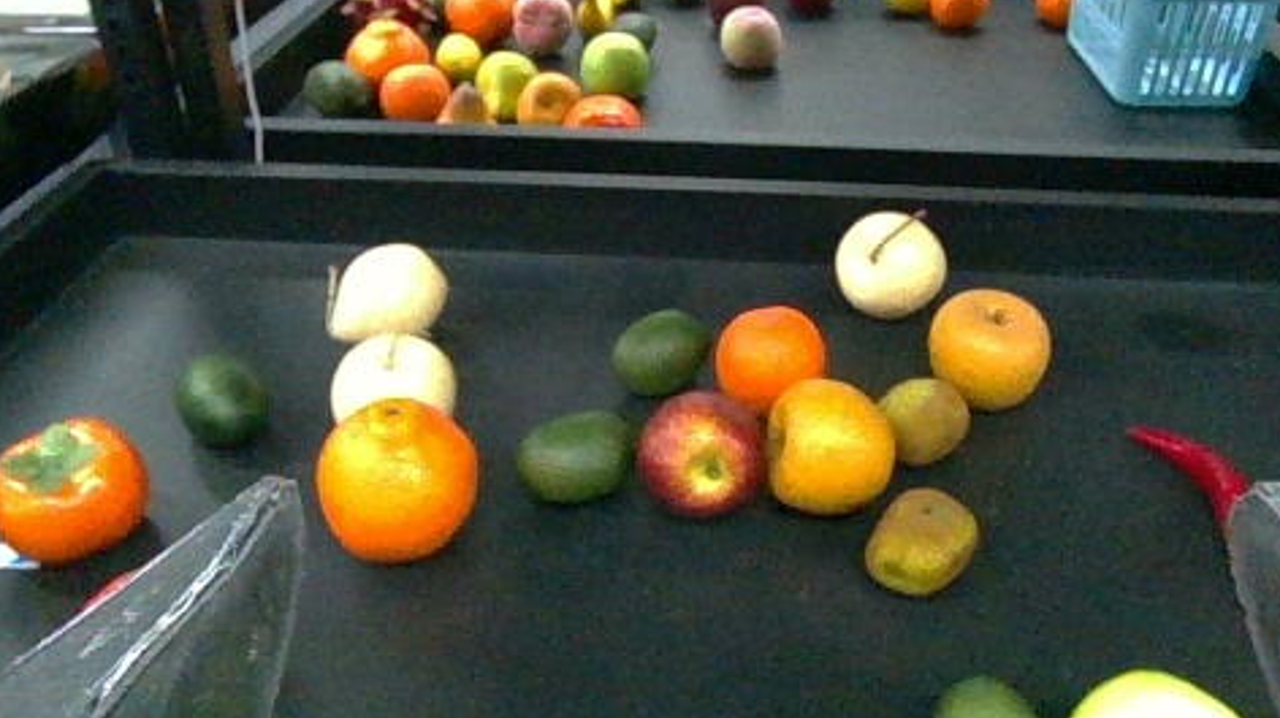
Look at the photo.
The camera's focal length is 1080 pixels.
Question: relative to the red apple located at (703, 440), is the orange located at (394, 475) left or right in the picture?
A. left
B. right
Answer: A.

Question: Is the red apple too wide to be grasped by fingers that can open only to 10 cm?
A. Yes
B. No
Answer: B.

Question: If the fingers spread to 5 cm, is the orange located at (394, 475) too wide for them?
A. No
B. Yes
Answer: B.

